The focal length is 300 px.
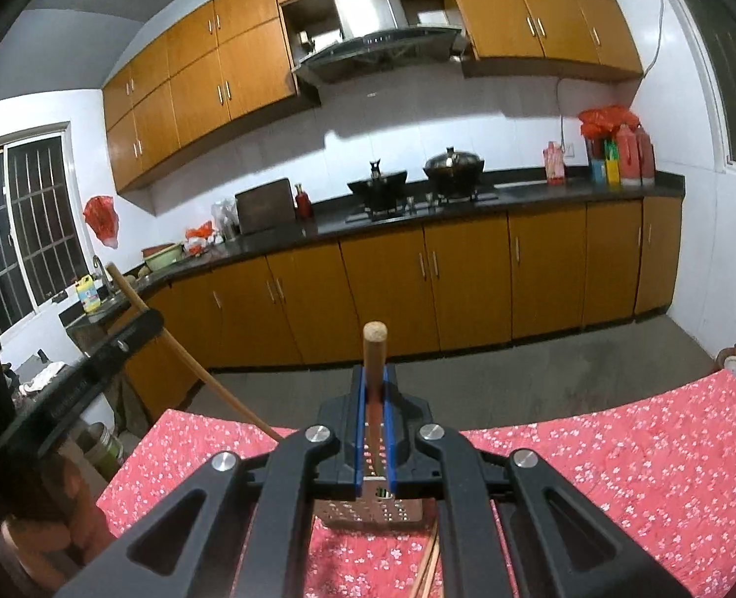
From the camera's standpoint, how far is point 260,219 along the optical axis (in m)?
1.89

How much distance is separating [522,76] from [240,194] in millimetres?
1992

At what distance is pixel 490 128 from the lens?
4.898ft

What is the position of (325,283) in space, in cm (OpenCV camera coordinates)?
(-20.3, -7.2, 144.6)

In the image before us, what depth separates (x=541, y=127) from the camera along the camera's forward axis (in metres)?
1.42

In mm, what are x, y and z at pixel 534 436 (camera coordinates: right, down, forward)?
(236, 196, 352)

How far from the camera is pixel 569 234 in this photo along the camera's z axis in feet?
3.79

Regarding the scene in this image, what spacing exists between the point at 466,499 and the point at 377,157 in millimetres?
1858

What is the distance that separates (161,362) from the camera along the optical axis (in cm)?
146.4

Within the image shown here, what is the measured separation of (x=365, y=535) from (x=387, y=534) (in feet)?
0.09

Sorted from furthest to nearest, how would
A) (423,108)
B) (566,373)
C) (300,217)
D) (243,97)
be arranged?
(300,217) → (423,108) → (243,97) → (566,373)

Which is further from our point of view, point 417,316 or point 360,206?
point 360,206

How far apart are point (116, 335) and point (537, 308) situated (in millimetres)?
1566

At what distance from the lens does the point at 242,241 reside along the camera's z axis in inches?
69.12

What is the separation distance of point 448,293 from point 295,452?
1367 mm

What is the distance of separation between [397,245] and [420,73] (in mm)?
1124

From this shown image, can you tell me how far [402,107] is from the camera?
1.53 metres

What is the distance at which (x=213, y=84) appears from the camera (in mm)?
1240

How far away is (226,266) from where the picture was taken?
148.8 centimetres

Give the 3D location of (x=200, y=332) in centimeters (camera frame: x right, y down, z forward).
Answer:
(-107.4, 21.2, 172.9)

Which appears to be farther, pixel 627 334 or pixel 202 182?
pixel 202 182

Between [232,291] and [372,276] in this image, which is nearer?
[372,276]

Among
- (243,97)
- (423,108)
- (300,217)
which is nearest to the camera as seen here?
(243,97)
